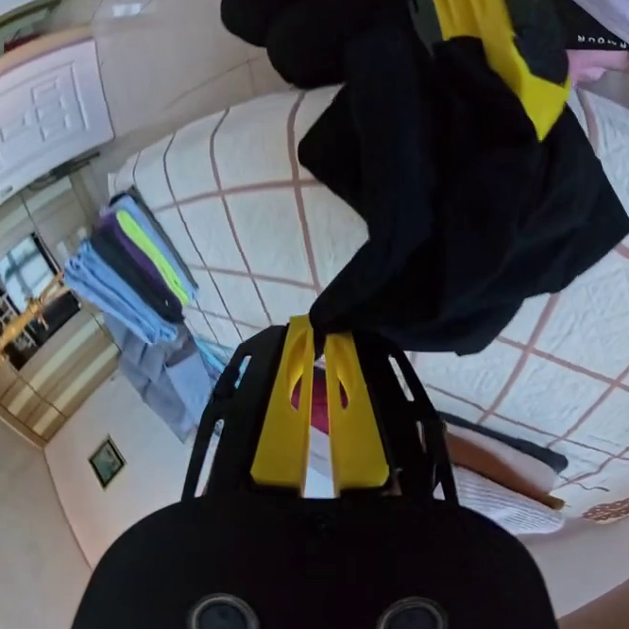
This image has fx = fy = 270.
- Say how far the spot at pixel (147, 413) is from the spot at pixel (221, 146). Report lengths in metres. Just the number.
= 3.767
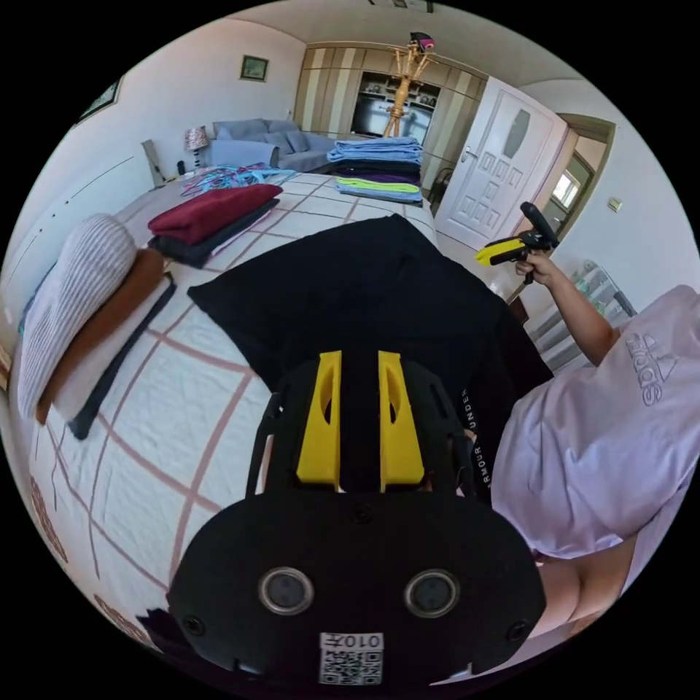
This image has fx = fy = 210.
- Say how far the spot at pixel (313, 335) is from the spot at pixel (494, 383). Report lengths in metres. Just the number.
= 0.443
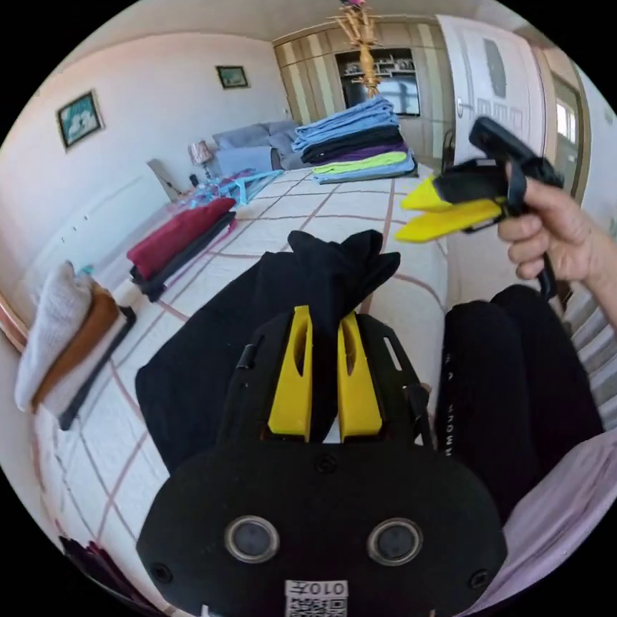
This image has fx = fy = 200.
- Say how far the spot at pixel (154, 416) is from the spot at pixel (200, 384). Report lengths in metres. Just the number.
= 0.098
